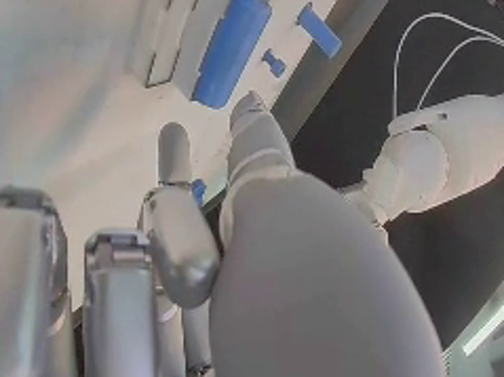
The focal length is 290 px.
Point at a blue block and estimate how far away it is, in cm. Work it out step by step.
Position in the image: (233, 45)
Edge pixels: (210, 36), (250, 56)
Size in the image = sqrt((250 - 210)^2 + (56 - 36)^2) = 45 px
Physical size ≈ 2.5 cm
Distance from the camera = focal length * physical size / size in the image = 290 * 2.5 / 45 = 16.1 cm
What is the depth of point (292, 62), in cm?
33.2
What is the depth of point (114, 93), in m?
0.14
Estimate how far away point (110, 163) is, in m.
0.19
